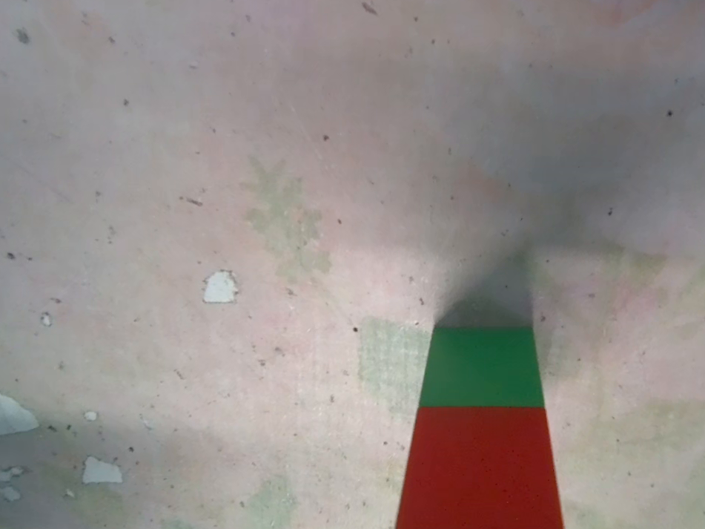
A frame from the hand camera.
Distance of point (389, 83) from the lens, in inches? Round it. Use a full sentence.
From where the picture was taken, point (389, 83) is about 5 inches away.
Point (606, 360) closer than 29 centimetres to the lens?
Yes.
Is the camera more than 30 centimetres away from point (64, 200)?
No.
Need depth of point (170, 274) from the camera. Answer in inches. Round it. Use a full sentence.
The estimated depth of point (170, 274) from the camera is 7 inches.
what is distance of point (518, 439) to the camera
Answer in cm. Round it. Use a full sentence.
Point (518, 439) lies at roughly 11 centimetres from the camera.
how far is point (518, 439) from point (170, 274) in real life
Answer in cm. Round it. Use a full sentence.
Taking depth into account, point (170, 274) and point (518, 439) are 12 centimetres apart.
